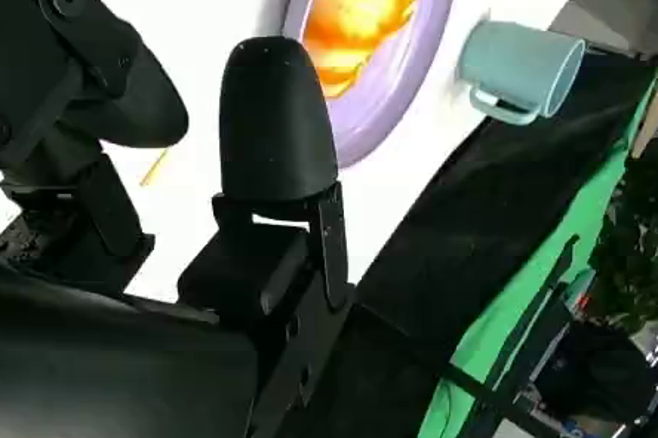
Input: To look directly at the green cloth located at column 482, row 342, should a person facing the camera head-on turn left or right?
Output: left
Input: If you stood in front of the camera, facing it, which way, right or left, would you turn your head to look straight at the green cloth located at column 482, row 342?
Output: left
